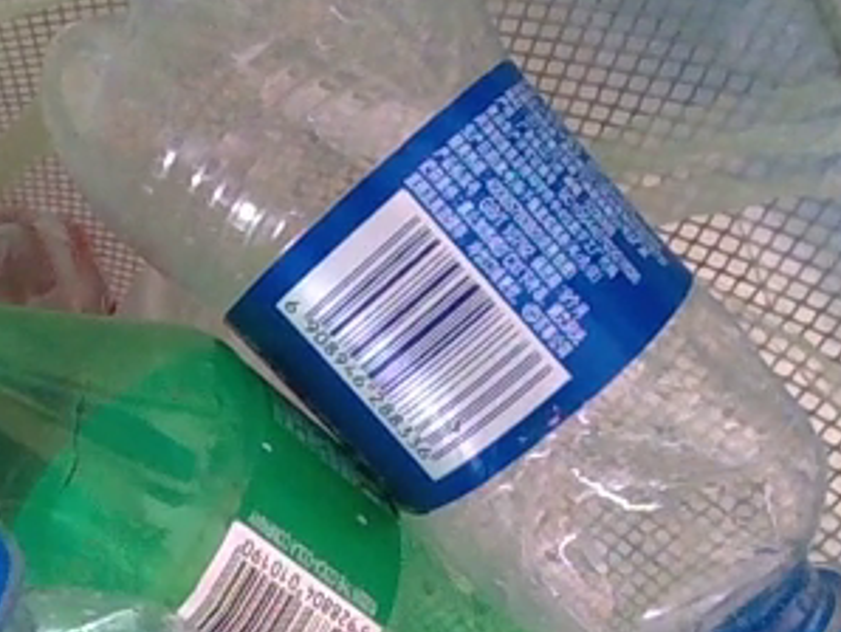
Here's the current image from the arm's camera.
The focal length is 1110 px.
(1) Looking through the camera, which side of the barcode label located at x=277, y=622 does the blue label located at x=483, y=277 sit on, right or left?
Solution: right
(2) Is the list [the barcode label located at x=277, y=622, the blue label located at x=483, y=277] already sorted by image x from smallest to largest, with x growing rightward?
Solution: yes
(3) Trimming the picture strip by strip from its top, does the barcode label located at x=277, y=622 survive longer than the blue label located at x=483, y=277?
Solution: yes
